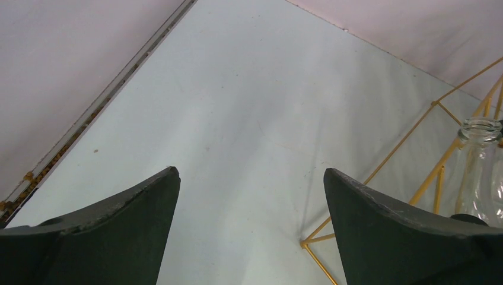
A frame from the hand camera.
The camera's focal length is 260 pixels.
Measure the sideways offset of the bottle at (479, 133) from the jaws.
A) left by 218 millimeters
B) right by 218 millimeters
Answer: B
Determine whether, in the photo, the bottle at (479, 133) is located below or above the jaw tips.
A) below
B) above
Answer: B
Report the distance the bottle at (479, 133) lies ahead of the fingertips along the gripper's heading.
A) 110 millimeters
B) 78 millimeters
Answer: B
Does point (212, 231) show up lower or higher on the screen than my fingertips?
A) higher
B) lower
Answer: B
